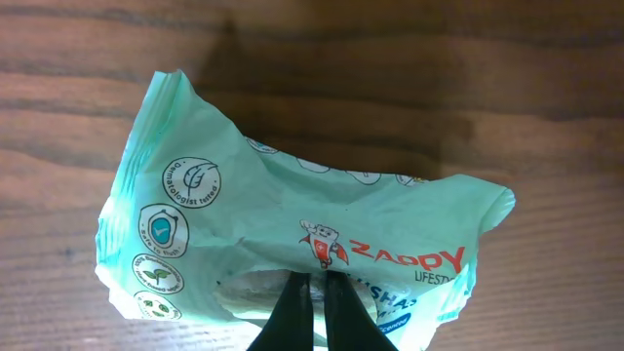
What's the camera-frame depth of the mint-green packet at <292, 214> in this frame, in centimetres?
It's about 9.0 cm away.

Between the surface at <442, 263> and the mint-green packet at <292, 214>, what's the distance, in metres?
Around 0.045 m, point to point.

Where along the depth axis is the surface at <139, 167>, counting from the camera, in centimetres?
Around 8.4 cm.

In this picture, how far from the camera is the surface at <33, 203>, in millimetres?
Its depth is about 106 mm.

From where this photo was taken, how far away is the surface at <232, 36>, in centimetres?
Approximately 10.1 cm.

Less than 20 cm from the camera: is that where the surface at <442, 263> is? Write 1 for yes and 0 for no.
1

